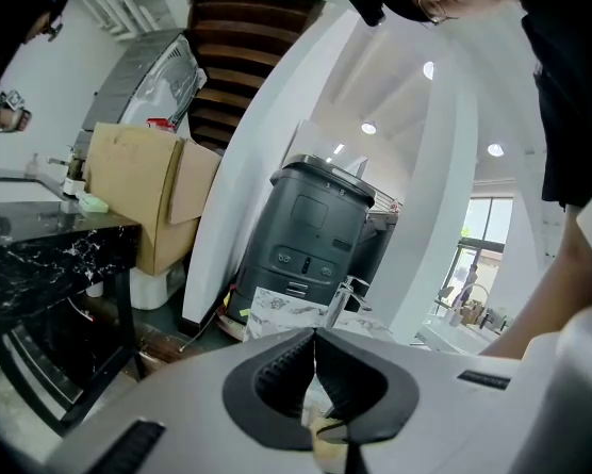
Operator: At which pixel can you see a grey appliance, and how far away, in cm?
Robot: (307, 241), 76.3 centimeters
